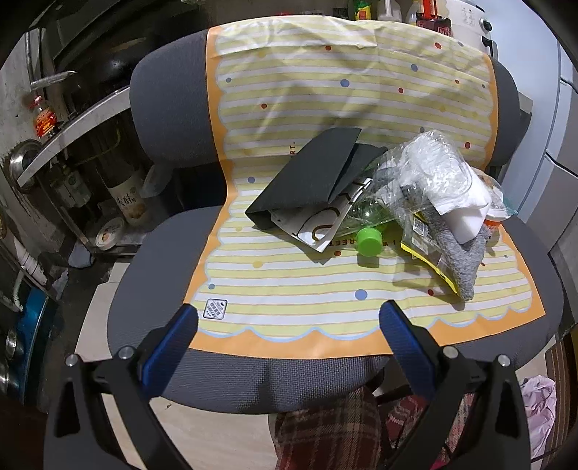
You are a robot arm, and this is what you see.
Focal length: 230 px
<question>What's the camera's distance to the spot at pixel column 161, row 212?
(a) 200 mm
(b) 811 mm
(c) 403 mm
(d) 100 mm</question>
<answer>(b)</answer>
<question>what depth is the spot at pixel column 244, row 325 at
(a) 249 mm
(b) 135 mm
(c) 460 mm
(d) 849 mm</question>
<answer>(a)</answer>
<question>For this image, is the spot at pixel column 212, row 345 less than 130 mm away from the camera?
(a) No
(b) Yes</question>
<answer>(a)</answer>
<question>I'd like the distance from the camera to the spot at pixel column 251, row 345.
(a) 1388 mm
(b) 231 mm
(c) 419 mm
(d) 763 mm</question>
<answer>(b)</answer>
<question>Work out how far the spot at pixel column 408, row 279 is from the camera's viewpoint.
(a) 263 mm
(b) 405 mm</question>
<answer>(a)</answer>
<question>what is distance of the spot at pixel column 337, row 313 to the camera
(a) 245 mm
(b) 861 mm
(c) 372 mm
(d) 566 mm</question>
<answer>(a)</answer>
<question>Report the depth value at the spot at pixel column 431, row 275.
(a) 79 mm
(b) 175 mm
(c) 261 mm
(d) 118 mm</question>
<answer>(c)</answer>
